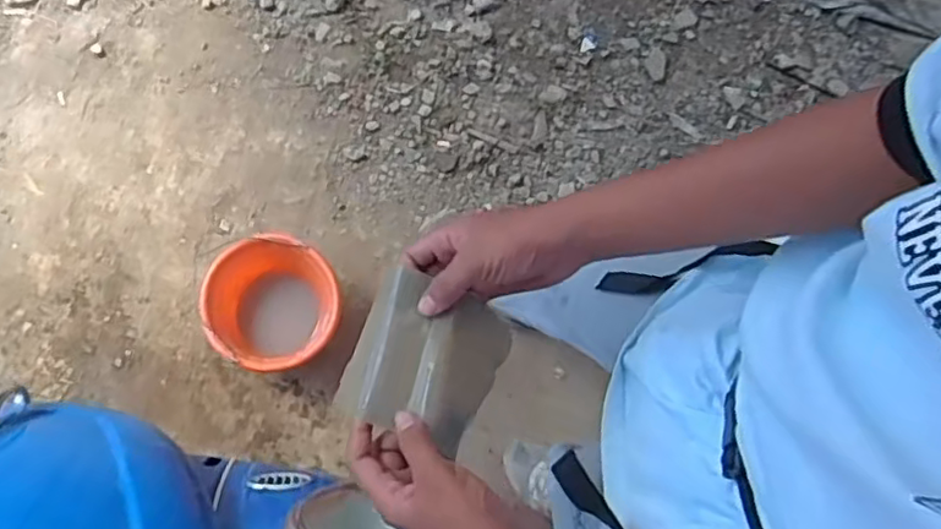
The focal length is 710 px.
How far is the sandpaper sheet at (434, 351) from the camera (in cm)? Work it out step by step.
Edges: (428, 276), (357, 420)
True span ≈ 12.0 cm
Span in the image = √((428 − 357)² + (420 − 276)²) = 161 px
Distance = focal length × true span ÷ span in the image = 710 × 12.0 ÷ 161 = 52.9 cm
